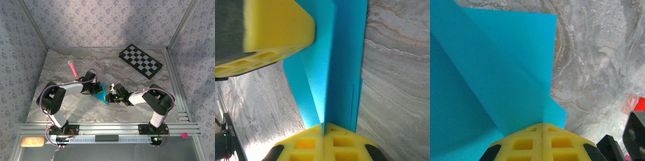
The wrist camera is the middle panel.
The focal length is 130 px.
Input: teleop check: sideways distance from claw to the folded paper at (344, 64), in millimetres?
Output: 13 millimetres to the right to line up with the folded paper at (344, 64).
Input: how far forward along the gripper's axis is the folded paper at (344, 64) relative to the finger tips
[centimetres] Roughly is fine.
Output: Close to 1 centimetre.
